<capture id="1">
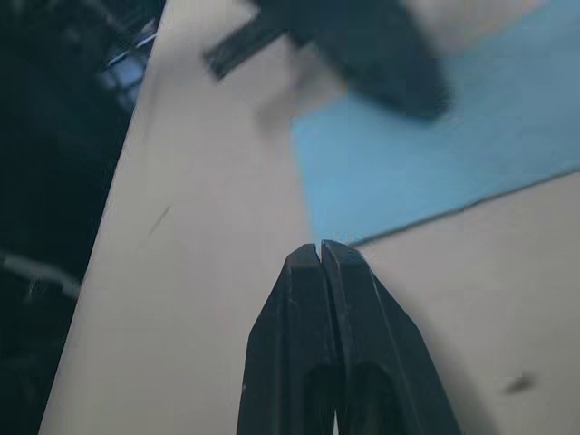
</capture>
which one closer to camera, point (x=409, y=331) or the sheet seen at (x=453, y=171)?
point (x=409, y=331)

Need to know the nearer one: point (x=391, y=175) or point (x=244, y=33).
point (x=391, y=175)

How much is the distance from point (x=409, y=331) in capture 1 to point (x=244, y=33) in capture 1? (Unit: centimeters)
~13.5 cm

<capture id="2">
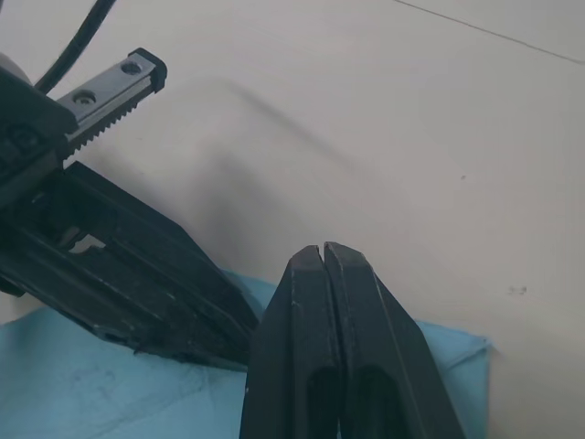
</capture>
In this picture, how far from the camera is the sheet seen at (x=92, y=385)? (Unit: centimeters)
~9.9 cm

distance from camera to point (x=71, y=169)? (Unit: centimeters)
~10.0 cm

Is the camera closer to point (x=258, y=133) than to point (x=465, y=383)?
no

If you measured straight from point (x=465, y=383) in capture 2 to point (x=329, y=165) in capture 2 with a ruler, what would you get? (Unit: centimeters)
~8.5 cm

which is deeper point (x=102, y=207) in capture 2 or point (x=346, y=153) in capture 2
point (x=346, y=153) in capture 2

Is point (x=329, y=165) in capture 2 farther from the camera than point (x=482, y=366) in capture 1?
yes

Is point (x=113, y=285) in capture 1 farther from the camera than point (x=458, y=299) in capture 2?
yes

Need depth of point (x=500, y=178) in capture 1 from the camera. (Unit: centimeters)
~10.0 cm

